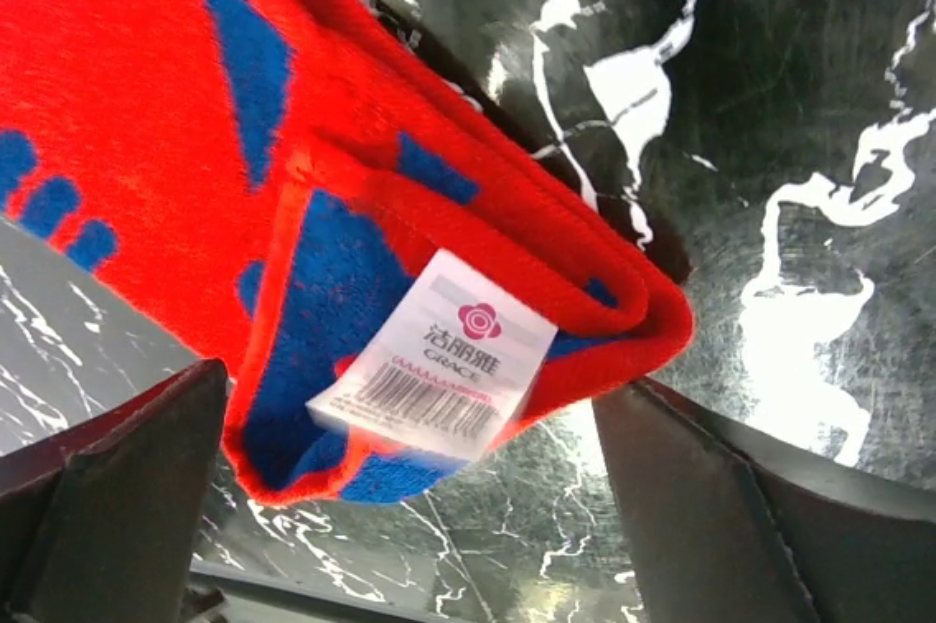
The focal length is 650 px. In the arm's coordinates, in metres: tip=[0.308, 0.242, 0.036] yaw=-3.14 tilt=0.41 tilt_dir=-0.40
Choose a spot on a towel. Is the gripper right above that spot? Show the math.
Towel: at (135, 70)
Going straight down, the gripper lands at: (446, 303)
Offset right in the image ~ -0.072 m
Offset up in the image ~ 0.056 m
Image right, in the arm's axes = (cos(yaw), sin(yaw)) = (cos(-3.14), sin(-3.14)) = (-1.000, -0.002)
Image up, in the arm's axes = (-sin(yaw), cos(yaw)) = (0.002, -1.000)
Move = offset right * image right + offset up * image up = -0.072 * (-1.000, -0.002) + 0.056 * (0.002, -1.000) = (0.072, -0.056) m
New position = tip + move = (0.308, 0.242) + (0.072, -0.056) = (0.380, 0.186) m
Length of the move = sqrt(0.072**2 + (-0.056)**2) = 0.091 m
Lined up (within 0.02 m)? 0.091 >= 0.02, so no
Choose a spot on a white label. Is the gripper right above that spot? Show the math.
White label: at (447, 371)
Going straight down, the gripper lands at: (446, 303)
Offset right in the image ~ 0.010 m
Offset up in the image ~ 0.005 m (measured in the arm's xy plane; from this camera angle, the point appears below the landing spot)
Image right, in the arm's axes = (cos(yaw), sin(yaw)) = (cos(-3.14), sin(-3.14)) = (-1.000, -0.002)
Image up, in the arm's axes = (-sin(yaw), cos(yaw)) = (0.002, -1.000)
Move = offset right * image right + offset up * image up = 0.010 * (-1.000, -0.002) + 0.005 * (0.002, -1.000) = (-0.010, -0.005) m
New position = tip + move = (0.308, 0.242) + (-0.010, -0.005) = (0.298, 0.237) m
Length of the move = sqrt((-0.010)**2 + (-0.005)**2) = 0.011 m
Lined up (within 0.02 m)? 0.011 < 0.02, so yes
